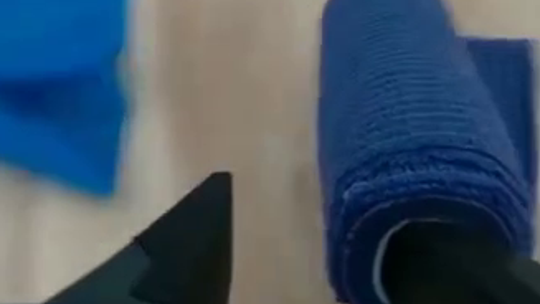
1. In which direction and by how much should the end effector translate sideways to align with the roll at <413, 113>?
1.6 cm to the right
